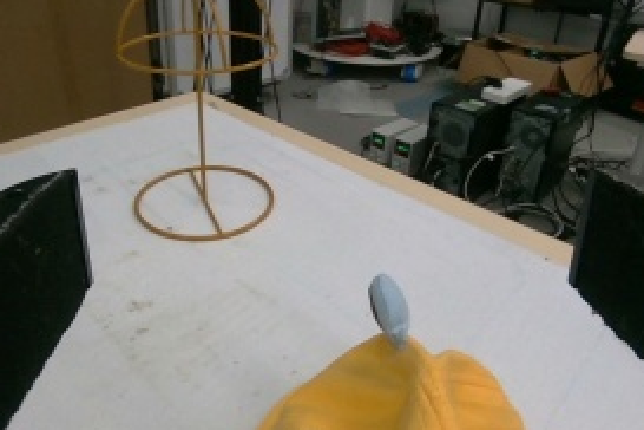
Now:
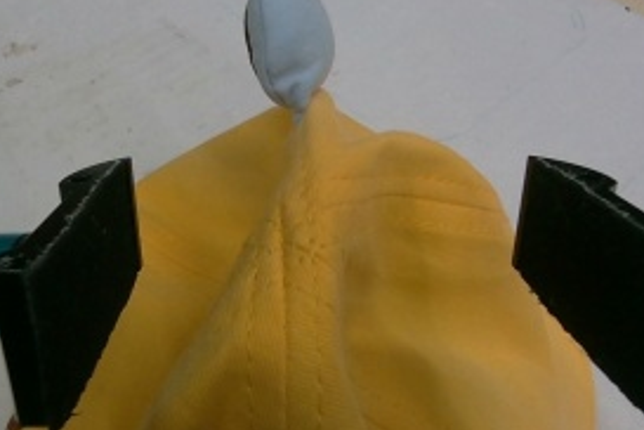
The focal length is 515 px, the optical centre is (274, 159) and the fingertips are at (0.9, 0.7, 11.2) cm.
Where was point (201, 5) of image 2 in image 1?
[263, 269]
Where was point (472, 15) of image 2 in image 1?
[449, 268]
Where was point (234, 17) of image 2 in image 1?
[289, 277]
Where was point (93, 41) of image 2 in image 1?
[192, 298]
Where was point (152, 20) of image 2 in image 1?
[230, 280]
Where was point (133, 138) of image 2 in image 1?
[240, 368]
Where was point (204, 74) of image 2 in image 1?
[278, 319]
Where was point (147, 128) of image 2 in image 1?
[248, 360]
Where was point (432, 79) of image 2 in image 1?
[433, 315]
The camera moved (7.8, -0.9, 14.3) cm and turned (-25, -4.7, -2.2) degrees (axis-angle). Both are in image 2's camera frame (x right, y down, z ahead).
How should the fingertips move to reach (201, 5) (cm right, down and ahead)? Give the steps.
Same point in image 1: (263, 269)
Lens distortion: small
Without the rotation = (263, 269) rotated by (25, 4.7, 2.2) degrees = (306, 41)
Disparity in x = 306 - 201 = 105 px
Pixels from centre = 306 - 274 = 32 px
Depth = (focal length * move right - pixels from centre * move ahead) / disparity = (515 * 7.8 - 32 * 14.3) / 105 = (4017 - 457.6) / 105 = 3559.4 / 105 = 33.9 cm
Right of the camera = (x - centre x) * depth / focal length = (201 - 274) * 33.9 / 515 = -4.8 cm
Down from the camera = (y - centre y) * depth / focal length = (5 - 159) * 33.9 / 515 = -10.1 cm
From the fingertips = (right, down, depth) - fingertips = (-4.8, -10.1, 33.9) - (0.9, 0.7, 11.2) = (-5.7, -10.8, 22.7) cm
Between the fingers? no
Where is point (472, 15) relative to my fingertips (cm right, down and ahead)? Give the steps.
Same point in image 1: (449, 268)
Lens distortion: small, but the parallax is too slight for a reliable depth
Depth by eye ≈ 32.9 cm
Right of the camera ≈ 12.8 cm
Down from the camera ≈ -9.3 cm
From the fingertips = (right, down, depth) - fingertips = (12.8, -9.3, 32.9) - (0.9, 0.7, 11.2) = (11.9, -10.0, 21.7) cm
Between the fingers? no
